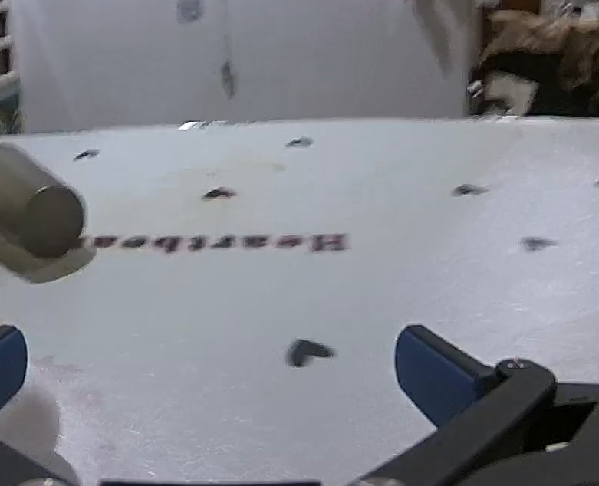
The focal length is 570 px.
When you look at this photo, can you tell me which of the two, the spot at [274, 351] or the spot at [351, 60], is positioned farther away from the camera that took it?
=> the spot at [351, 60]
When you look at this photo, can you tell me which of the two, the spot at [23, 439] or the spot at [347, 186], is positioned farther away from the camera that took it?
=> the spot at [347, 186]
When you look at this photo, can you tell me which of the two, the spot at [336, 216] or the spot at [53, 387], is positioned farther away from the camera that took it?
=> the spot at [336, 216]
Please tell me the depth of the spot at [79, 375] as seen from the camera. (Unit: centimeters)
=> 29.4 cm
